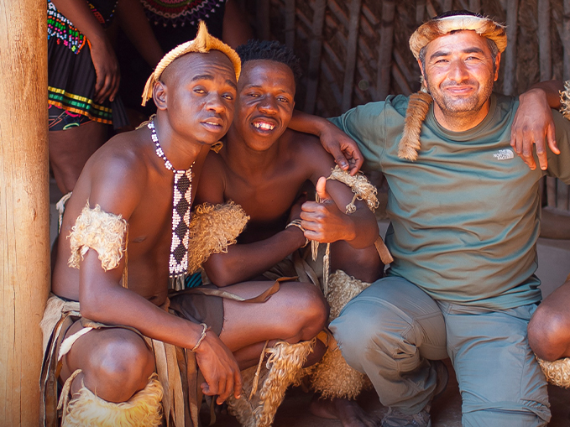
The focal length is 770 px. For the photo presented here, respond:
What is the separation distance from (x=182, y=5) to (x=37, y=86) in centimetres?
159

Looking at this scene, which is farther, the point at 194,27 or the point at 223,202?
the point at 194,27

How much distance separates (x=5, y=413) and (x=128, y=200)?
2.23ft

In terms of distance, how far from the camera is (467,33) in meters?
2.43

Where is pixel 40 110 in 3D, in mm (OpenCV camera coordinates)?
(-655, -281, 2185)

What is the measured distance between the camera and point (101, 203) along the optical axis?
211cm

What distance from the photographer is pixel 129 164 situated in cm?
217

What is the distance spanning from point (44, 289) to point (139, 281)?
0.83ft

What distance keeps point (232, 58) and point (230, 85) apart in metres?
0.14

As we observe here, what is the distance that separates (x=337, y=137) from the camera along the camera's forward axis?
8.70 feet

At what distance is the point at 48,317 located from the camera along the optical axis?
2229mm

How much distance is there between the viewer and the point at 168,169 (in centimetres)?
230

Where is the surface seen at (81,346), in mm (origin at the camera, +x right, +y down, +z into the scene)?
(-527, 349, 2128)

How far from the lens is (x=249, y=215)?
2.70m

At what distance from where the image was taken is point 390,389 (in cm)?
242

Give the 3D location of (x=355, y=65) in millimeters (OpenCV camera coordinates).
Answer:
(414, -869, 4509)

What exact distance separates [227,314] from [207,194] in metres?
0.40

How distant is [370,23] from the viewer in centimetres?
437

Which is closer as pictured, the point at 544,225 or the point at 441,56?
the point at 441,56

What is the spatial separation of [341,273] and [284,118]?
0.57m
